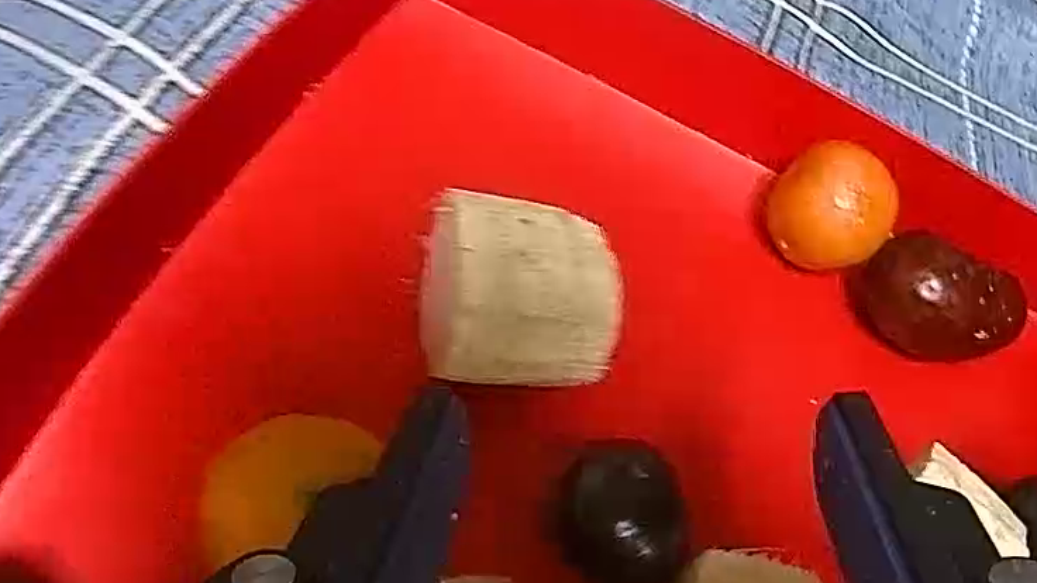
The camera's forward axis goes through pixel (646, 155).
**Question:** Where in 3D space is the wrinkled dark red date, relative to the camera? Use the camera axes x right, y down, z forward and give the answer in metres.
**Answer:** (0.072, 0.027, 0.197)

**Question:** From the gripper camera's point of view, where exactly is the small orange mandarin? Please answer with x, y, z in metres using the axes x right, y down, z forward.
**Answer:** (0.045, 0.005, 0.200)

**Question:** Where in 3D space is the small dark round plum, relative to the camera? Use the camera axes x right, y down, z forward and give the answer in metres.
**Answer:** (-0.003, 0.054, 0.135)

